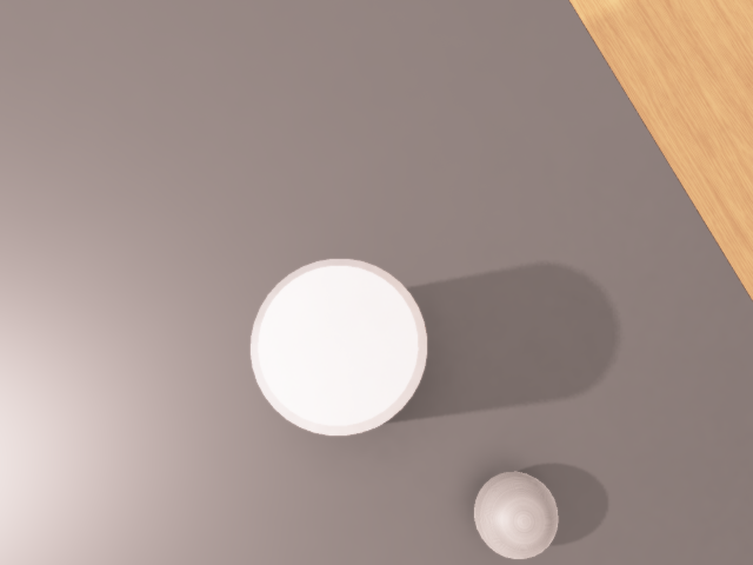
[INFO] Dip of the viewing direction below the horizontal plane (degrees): 79
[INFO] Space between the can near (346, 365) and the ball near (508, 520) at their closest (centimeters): 6.0
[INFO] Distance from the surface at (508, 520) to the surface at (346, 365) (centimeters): 12.5
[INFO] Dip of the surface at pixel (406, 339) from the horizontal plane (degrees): 0
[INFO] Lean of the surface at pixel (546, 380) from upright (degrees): 90
